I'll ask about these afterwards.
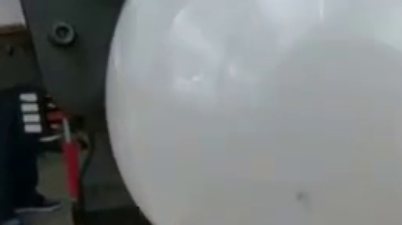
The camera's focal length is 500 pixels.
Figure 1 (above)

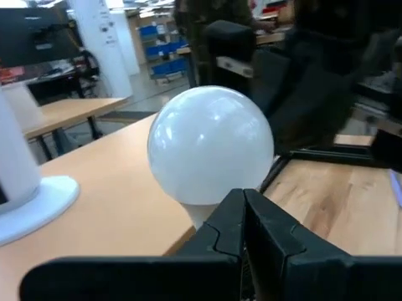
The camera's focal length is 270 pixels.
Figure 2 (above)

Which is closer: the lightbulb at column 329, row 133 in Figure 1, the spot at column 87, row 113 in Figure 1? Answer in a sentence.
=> Depth-wise, of the lightbulb at column 329, row 133 in Figure 1 and the spot at column 87, row 113 in Figure 1, the nearer is the lightbulb at column 329, row 133 in Figure 1.
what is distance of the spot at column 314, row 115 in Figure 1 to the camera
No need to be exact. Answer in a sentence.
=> Relative to the camera, the spot at column 314, row 115 in Figure 1 sits at a depth of 53mm.
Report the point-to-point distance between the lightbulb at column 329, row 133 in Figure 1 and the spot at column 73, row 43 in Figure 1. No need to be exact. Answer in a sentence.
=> Going straight from the lightbulb at column 329, row 133 in Figure 1 to the spot at column 73, row 43 in Figure 1 covers 87mm.
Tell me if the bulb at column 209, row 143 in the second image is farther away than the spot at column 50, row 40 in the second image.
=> No.
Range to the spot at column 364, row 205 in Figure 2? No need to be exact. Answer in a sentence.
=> The range from the camera to the spot at column 364, row 205 in Figure 2 is 468mm.
